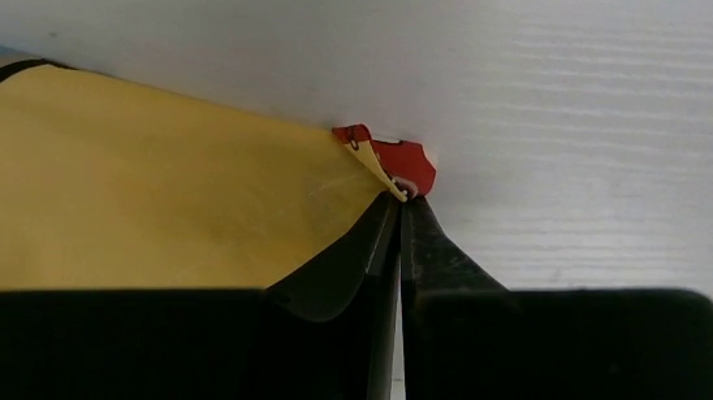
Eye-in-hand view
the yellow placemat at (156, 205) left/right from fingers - left by 2.7 inches
